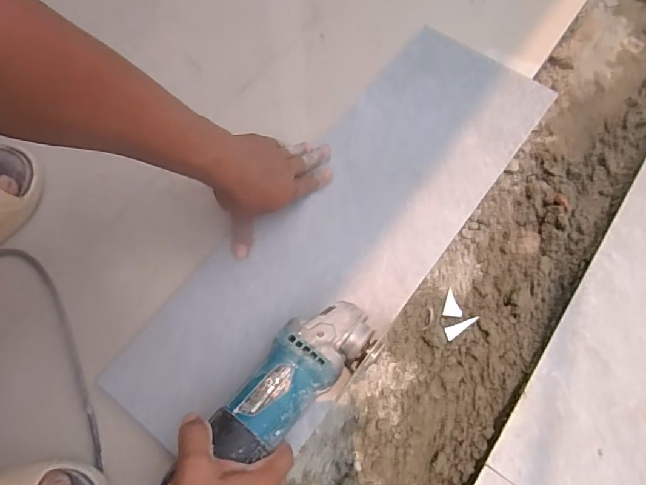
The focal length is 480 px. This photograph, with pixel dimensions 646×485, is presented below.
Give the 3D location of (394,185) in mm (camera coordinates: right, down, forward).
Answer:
(83, -66, 556)

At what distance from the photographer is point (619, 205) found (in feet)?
2.206

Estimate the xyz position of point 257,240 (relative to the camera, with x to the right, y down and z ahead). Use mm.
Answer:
(-72, -2, 524)

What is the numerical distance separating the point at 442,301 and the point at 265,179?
0.334 meters

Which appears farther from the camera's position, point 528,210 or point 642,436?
point 528,210

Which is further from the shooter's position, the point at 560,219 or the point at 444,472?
the point at 560,219

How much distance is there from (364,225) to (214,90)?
274 mm

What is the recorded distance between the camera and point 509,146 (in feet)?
1.887

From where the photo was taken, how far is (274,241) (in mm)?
526

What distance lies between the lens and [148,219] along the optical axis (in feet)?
1.756

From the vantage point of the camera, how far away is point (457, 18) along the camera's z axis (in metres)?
0.680

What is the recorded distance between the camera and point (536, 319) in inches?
25.10

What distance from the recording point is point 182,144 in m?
0.360

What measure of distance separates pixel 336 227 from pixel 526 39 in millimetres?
401

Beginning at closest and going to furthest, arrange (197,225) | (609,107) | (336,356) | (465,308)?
(336,356), (197,225), (465,308), (609,107)

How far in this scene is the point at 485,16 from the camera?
0.684 m

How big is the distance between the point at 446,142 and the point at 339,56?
7.52 inches

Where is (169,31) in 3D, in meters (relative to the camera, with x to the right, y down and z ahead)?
(-0.212, -0.291, 0.663)

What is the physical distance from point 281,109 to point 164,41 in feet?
0.666

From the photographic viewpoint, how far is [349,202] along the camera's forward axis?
1.793 ft

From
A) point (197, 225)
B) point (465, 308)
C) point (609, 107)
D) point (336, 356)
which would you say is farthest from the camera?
point (609, 107)

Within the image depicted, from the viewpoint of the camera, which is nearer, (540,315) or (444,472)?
(444,472)

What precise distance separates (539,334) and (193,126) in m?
0.507
